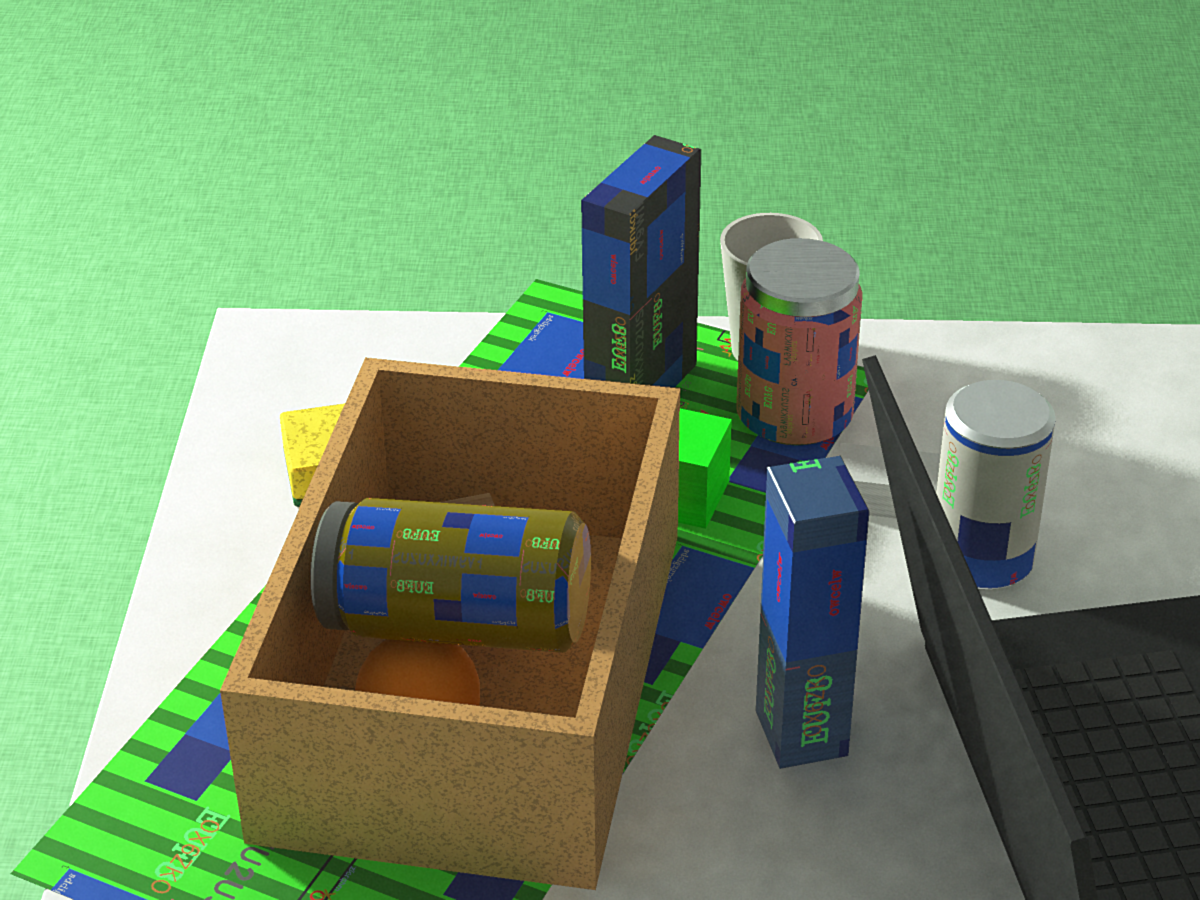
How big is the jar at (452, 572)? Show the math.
True span ≈ 15.4 cm
Edges: (312, 562), (589, 583)
Span in pixels = √((589 − 312)² + (583 − 562)²) = 278 px
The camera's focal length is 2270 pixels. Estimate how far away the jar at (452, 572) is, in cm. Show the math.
Distance = focal length × true span / span in pixels = 2270 × 15.4 / 278 = 125.7 cm
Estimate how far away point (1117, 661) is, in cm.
136.1
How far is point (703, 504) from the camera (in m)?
1.47
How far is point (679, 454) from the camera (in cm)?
145.5
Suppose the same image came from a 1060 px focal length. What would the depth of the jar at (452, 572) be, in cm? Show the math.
Distance = focal length × true span / span in pixels = 1060 × 15.4 / 278 = 58.7 cm
